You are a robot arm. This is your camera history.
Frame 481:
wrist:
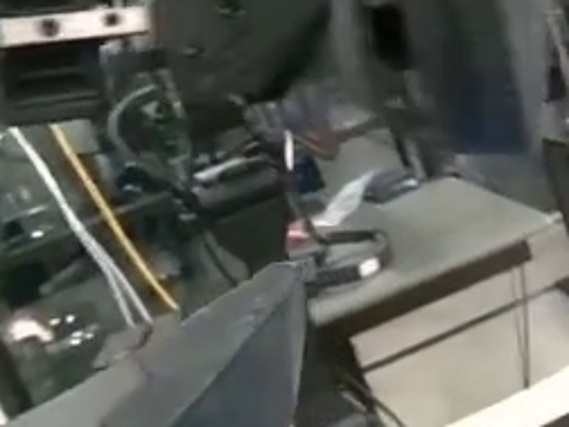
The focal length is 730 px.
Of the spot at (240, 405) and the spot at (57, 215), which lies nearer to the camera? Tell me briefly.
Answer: The spot at (240, 405), by the look of it.
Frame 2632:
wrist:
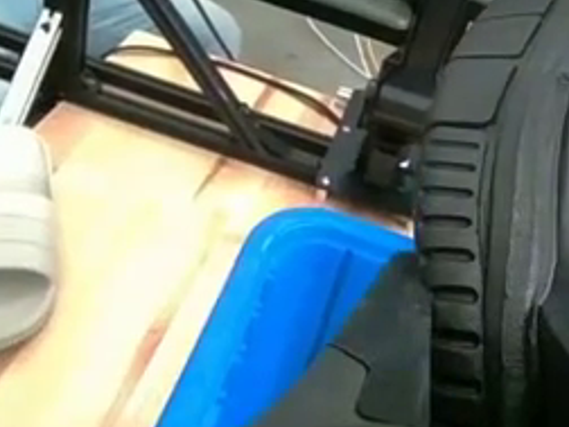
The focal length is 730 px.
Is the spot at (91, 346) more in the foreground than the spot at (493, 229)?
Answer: no
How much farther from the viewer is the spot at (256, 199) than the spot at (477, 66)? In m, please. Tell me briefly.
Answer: Estimated 0.7 m.
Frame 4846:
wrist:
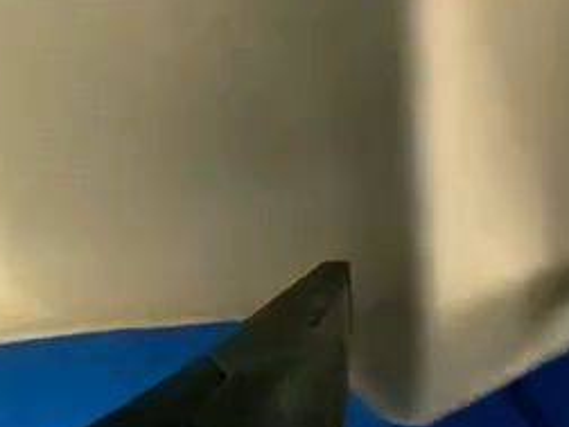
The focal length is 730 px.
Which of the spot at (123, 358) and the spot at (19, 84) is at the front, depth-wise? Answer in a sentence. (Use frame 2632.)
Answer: The nearer one is the spot at (123, 358).
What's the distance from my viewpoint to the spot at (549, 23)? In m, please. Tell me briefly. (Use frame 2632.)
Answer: 0.1 m from the camera.
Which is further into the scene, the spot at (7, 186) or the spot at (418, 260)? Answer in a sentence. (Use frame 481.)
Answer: The spot at (7, 186) is the more distant one.
